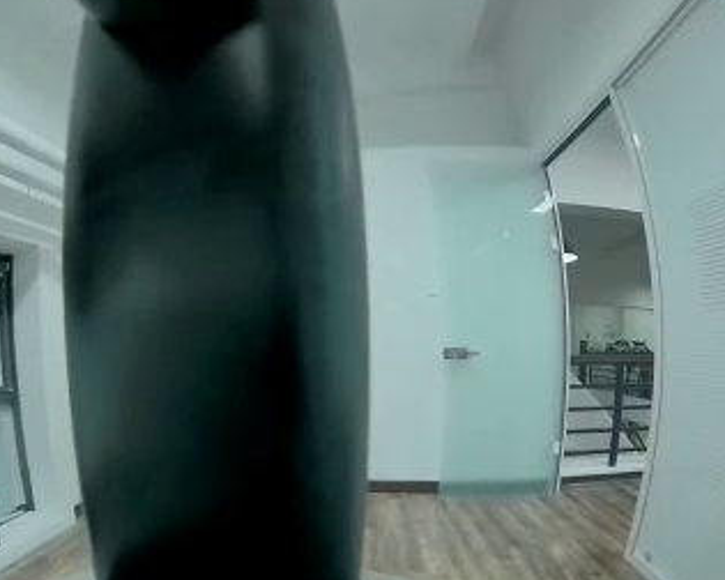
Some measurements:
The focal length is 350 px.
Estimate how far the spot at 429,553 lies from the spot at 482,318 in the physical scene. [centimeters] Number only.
153.6
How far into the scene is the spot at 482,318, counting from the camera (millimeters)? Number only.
2511
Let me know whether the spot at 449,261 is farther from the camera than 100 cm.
yes
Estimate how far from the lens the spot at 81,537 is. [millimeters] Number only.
1203
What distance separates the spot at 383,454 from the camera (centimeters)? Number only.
235.7
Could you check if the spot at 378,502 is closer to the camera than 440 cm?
yes
